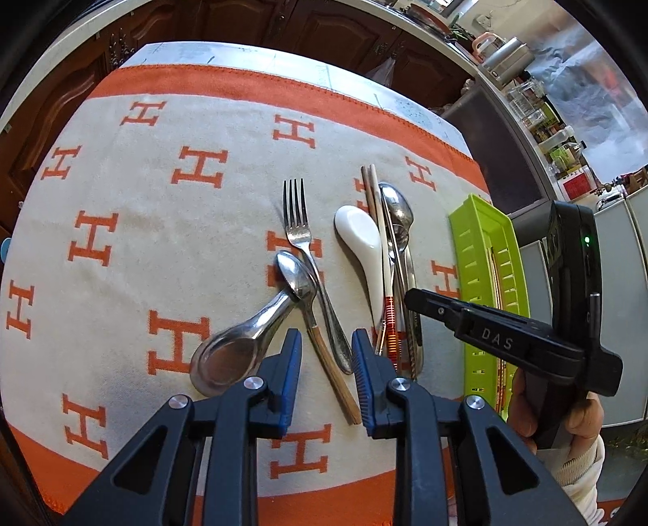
**Please verify whether the lens is less than 0.3 m from the small spoon at pixel (298, 278).**
Yes.

**Along the viewing direction, how far away is the white spoon at pixel (361, 238)?**
0.205 m.

**Could you estimate how far the steel ladle spoon at pixel (235, 348) is from the camera?**
0.139 m.

**Estimate how far from the lens the fork at pixel (310, 258) is.**
0.197 m.

